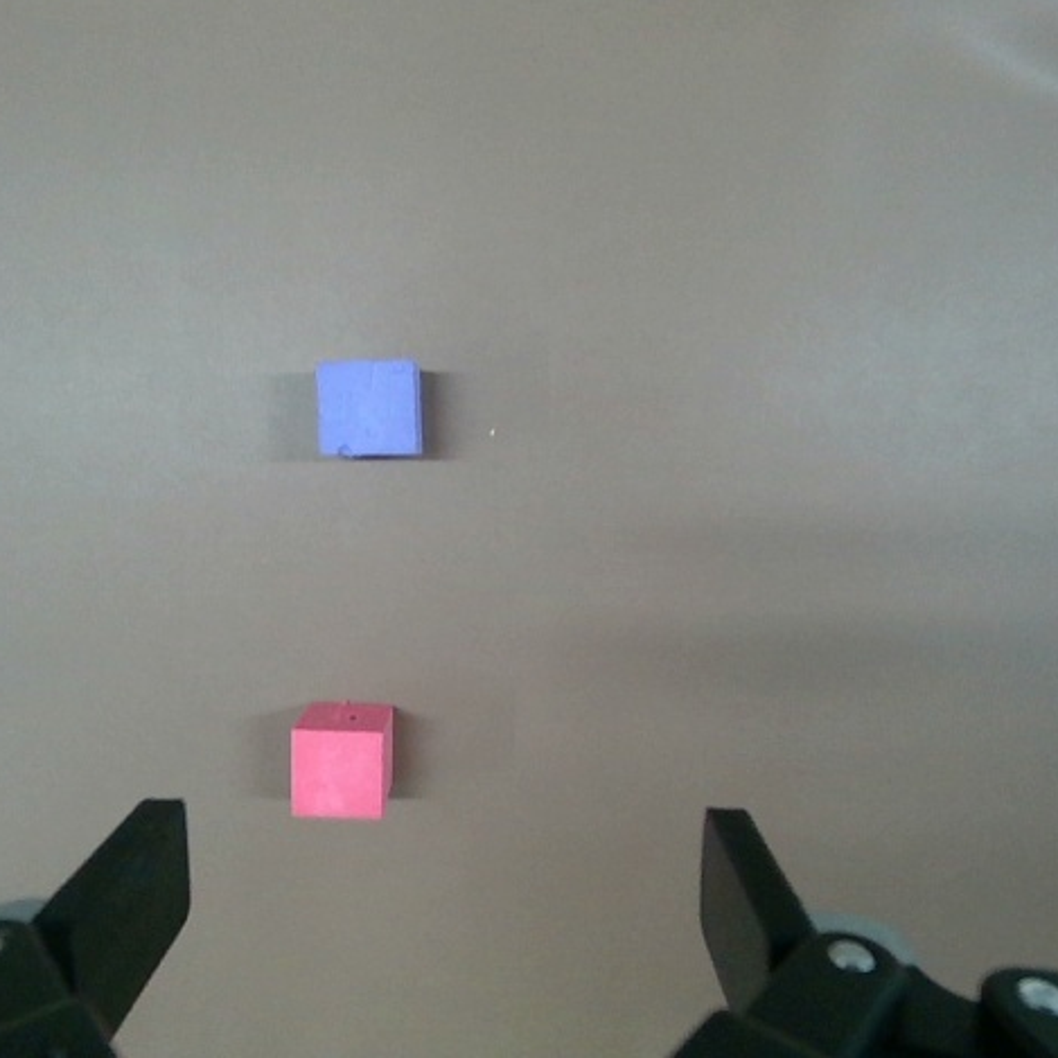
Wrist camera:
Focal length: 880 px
Operator: Splitting the photo down the middle, which half would be safe to throw away if the small matte pinkish-red foam-like cube at pixel (x=341, y=763) is needed, left or right?
Robot: right
Operator: Trimming the image upward from its lower edge, which of the small matte pinkish-red foam-like cube at pixel (x=341, y=763) or the purple cube at pixel (x=371, y=416) is the first to be trimmed off?
Robot: the small matte pinkish-red foam-like cube
Operator: Turn the image a quarter turn counterclockwise. Which of the purple cube at pixel (x=371, y=416) or the small matte pinkish-red foam-like cube at pixel (x=341, y=763) would then be further left?
Robot: the purple cube
Operator: If the camera had to face the small matte pinkish-red foam-like cube at pixel (x=341, y=763) squarely, which way would it rotate, right or left?
Robot: left
